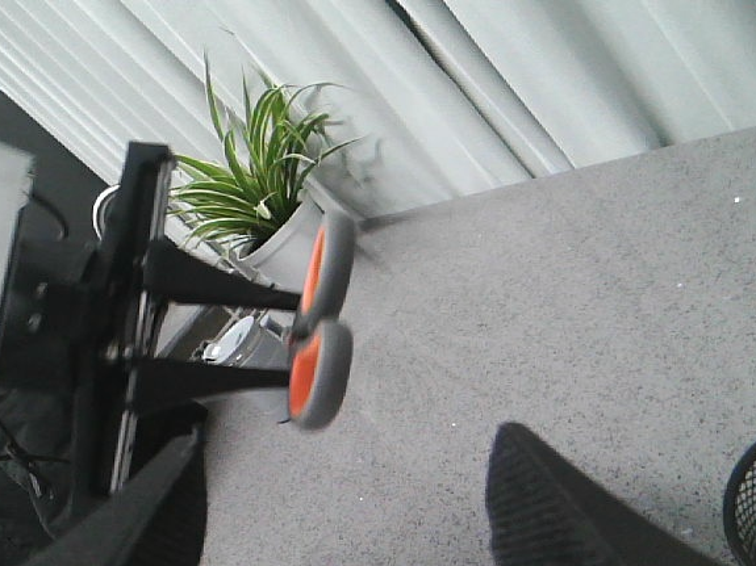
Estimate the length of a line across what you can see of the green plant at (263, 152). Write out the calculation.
Real size ≈ 28.6 cm
Edges: (246, 245), (277, 85)
Size in the image = √((277 - 246)² + (245 - 85)²) = 163 px
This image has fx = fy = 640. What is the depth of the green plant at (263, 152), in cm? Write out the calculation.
Depth = focal length · real size / size in the image = 640 · 28.6 / 163 = 112.3 cm
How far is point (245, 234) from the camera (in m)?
1.13
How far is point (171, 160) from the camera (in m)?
0.29
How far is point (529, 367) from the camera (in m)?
0.58
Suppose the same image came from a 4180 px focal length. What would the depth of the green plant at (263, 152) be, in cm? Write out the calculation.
Depth = focal length · real size / size in the image = 4180 · 28.6 / 163 = 733.4 cm
